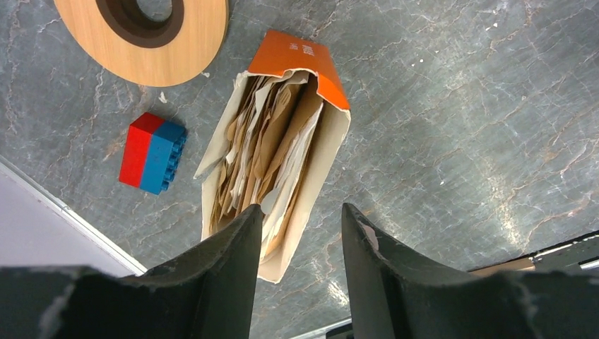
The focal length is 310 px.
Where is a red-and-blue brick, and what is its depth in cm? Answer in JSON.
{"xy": [157, 137], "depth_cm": 26.2}
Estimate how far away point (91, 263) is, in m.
0.414
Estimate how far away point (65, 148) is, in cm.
30.3
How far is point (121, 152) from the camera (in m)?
0.305
